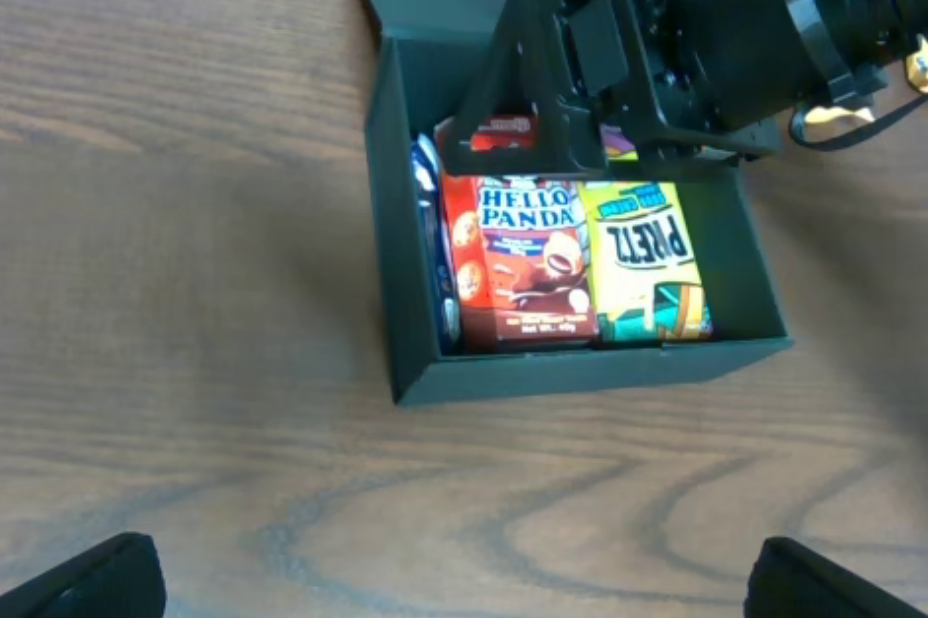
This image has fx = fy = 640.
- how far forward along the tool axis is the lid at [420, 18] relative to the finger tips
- 321mm.
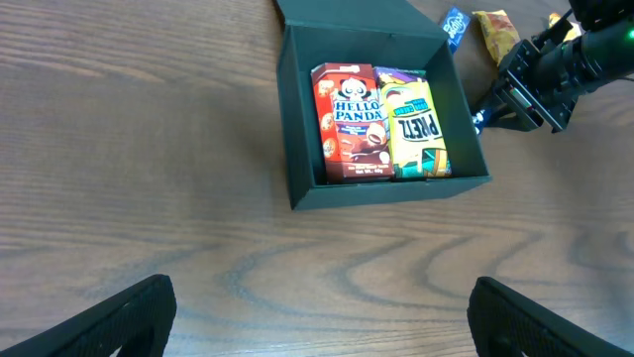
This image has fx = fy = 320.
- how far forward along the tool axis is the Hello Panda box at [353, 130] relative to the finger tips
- 265mm.
